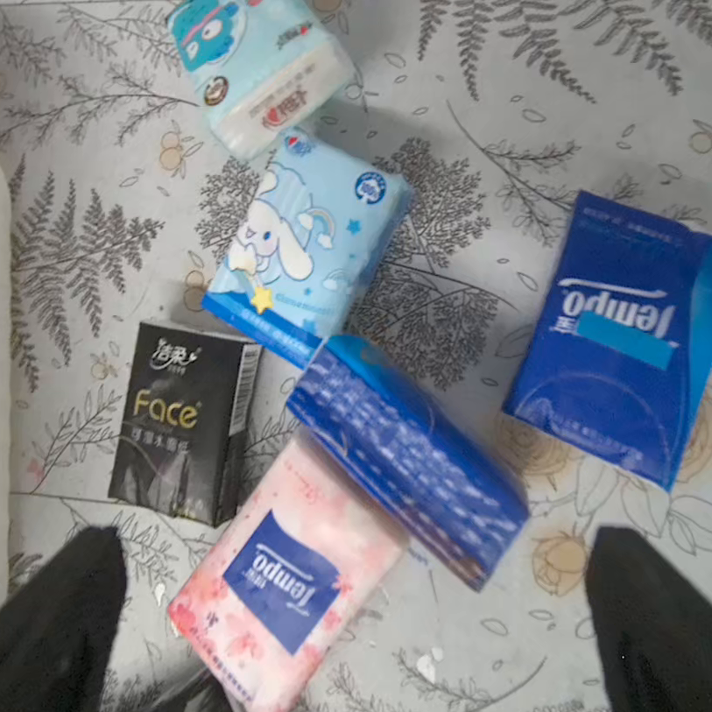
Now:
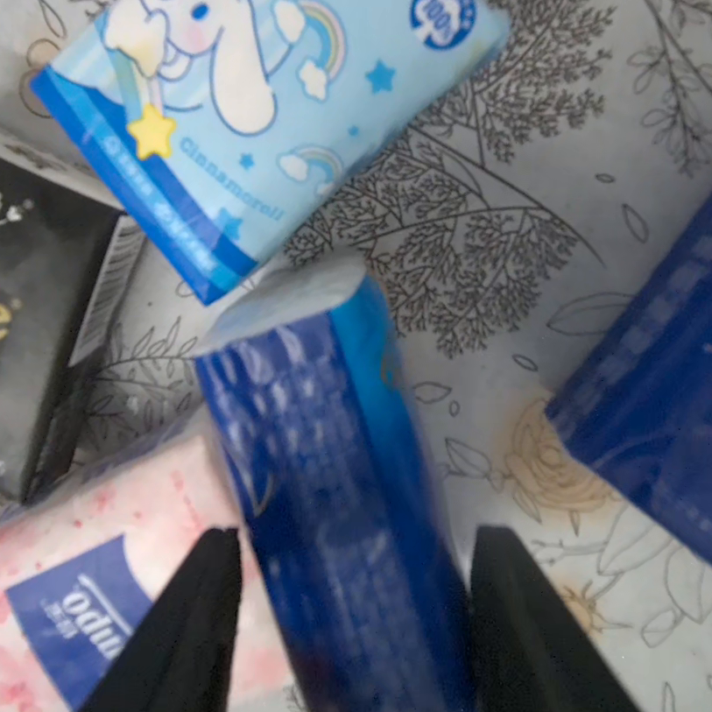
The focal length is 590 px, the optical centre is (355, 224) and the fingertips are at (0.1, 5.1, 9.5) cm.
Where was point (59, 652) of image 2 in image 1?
[260, 600]
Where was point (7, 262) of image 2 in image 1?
[192, 383]
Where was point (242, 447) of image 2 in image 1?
[318, 426]
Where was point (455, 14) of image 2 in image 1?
[376, 185]
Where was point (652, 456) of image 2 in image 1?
[542, 398]
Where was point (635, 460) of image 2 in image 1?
[534, 402]
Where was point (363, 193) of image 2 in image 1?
[371, 306]
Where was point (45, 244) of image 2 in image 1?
[210, 368]
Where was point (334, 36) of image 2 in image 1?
[327, 218]
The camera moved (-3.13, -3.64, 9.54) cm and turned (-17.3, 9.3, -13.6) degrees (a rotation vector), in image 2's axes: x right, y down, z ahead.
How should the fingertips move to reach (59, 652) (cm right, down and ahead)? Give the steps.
In image 1: (260, 600)
Lens distortion: small
Without the rotation = (260, 600) rotated by (17.3, -9.3, 13.6) degrees = (116, 357)
Disparity in y = 357 - 652 = -295 px
Pixels from centre = 357 - 224 = 133 px
Depth = (focal length * move down - pixels from centre * move ahead) / disparity = (590 * (-3.64) - 133 * 9.54) / (-295) = (-2147.6 - 1268.82) / (-295) = -3416.42 / (-295) = 11.6 cm
Right of the camera ≈ -5.8 cm
Down from the camera ≈ 7.9 cm
Offset = (right, down, depth) - fingertips = (-5.8, 7.9, 11.6) - (0.1, 5.1, 9.5) = (-5.9, 2.8, 2.1) cm
Would the fingertips close on that exact spot? no
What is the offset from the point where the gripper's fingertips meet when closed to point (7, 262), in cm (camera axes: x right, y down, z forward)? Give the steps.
In image 1: (192, 383)
Lens distortion: small, but non-square pixels can throw off triangulation
Estimated depth ≈ 11.5 cm
Right of the camera = (x - centre x) * depth / focal length = (7 - 355) * 11.5 / 590 = -6.8 cm
Down from the camera = (y - centre y) * depth / focal length = (262 - 224) * 11.5 / 590 = 0.7 cm
Offset = (right, down, depth) - fingertips = (-6.8, 0.7, 11.5) - (0.1, 5.1, 9.5) = (-6.9, -4.4, 2.0) cm
Would the fingertips close on that exact spot? no
